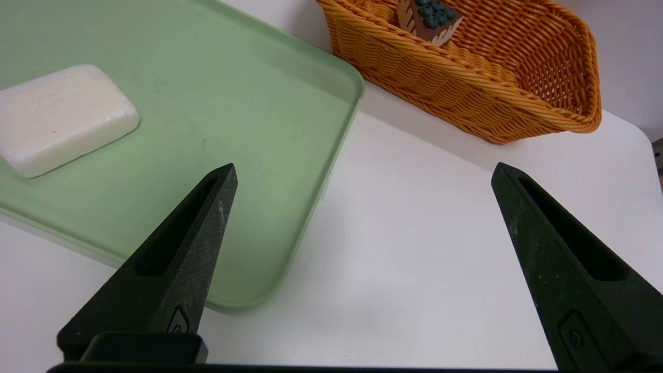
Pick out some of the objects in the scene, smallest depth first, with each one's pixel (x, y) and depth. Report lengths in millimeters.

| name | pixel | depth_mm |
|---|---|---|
| white soap bar | [48, 122] | 229 |
| green tray | [212, 85] | 312 |
| brown wicker basket | [512, 70] | 429 |

